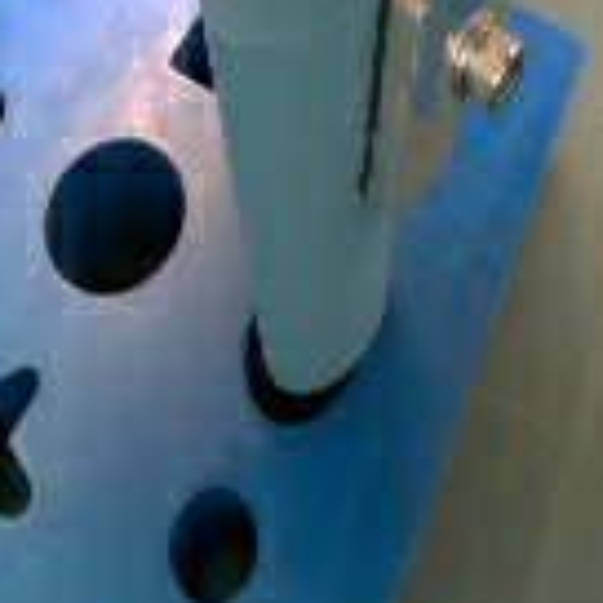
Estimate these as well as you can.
- What's the distance from my viewpoint to the spot at pixel (303, 161)?
- 0.128 meters
- Estimate the camera's range to the spot at pixel (290, 37).
- 0.106 meters
- How far into the scene is the spot at pixel (237, 263), counting from the camera?
- 0.208 meters
- In this image, which is closer: the spot at pixel (50, 308) or the spot at pixel (144, 201)?
- The spot at pixel (50, 308)
- the depth at the spot at pixel (574, 432)?
- 0.241 meters
- How far away from the viewer does the spot at pixel (454, 552) sit?
- 0.227 meters
